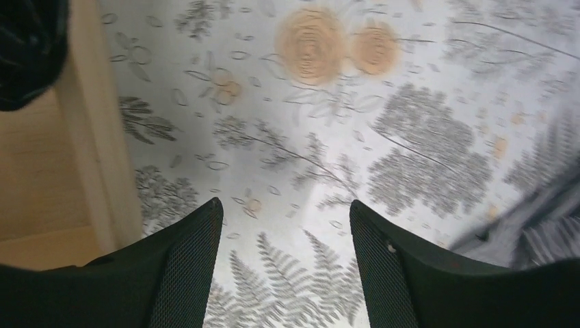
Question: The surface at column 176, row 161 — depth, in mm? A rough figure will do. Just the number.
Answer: 148

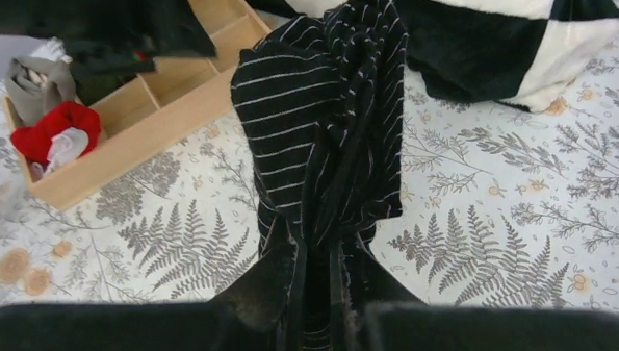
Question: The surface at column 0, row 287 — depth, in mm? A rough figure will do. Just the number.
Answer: 480

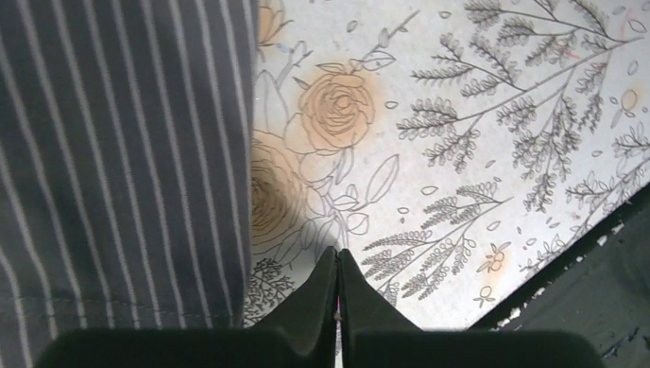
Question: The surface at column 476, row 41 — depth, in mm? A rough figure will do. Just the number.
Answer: 152

